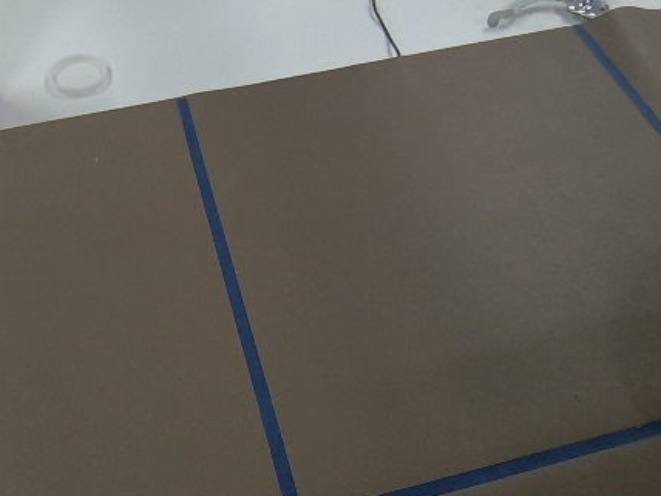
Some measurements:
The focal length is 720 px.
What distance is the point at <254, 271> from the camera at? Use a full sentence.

The distance between the lens and the point at <254, 271> is 46.5 centimeters.

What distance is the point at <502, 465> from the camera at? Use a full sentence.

The distance between the lens and the point at <502, 465> is 40.2 centimeters.

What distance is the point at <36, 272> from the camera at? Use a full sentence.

The distance between the lens and the point at <36, 272> is 46.1 centimeters.

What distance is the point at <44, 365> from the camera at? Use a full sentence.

The distance between the lens and the point at <44, 365> is 42.0 centimeters.

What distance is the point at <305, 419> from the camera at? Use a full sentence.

The distance between the lens and the point at <305, 419> is 40.6 centimeters.

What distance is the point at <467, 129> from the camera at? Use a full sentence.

The distance between the lens and the point at <467, 129> is 56.8 centimeters.

